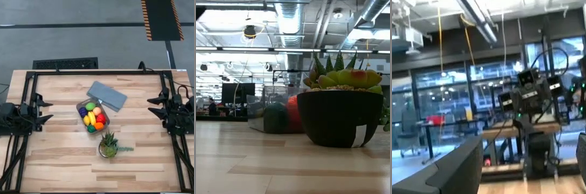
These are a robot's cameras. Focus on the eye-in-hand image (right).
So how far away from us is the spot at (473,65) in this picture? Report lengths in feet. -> 15.9 feet
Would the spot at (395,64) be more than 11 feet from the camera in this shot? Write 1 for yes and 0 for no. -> 1
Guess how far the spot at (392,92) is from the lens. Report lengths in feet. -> 16.8 feet
